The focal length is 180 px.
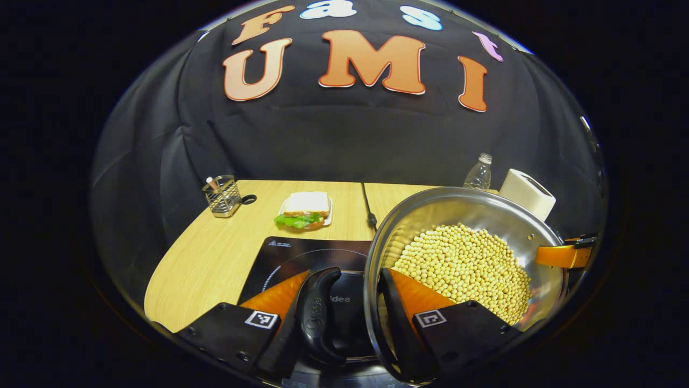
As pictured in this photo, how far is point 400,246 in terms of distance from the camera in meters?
0.170

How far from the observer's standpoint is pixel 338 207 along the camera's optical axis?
46.2 cm

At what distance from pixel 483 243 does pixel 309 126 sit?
1.783 feet

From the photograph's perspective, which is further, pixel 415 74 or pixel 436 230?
pixel 415 74

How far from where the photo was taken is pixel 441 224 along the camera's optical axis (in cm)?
19.0

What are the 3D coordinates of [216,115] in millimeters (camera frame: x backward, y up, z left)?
(-447, 348, 491)

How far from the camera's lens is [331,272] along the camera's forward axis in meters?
0.124

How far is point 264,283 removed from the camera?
0.195m

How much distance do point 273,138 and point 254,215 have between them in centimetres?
30.5

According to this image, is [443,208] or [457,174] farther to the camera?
[457,174]

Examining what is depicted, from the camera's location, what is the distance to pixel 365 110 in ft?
1.481

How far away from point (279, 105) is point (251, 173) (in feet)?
1.092

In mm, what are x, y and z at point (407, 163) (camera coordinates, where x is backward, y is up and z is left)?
(-556, 127, -222)

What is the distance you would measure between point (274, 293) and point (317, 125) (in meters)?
0.512

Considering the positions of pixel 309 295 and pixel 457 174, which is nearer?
pixel 309 295

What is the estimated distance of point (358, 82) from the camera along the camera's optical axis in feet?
1.291

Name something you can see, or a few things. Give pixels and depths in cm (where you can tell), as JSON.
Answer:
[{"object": "plate", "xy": [329, 219], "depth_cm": 40.1}, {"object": "cable", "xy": [371, 215]}, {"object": "black induction cooktop", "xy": [291, 253], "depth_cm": 25.9}, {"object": "wire holder", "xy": [222, 195]}, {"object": "wooden table", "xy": [216, 253], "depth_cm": 26.3}, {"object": "steel pot", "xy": [517, 226]}]

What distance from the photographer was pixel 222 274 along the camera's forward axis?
0.222m
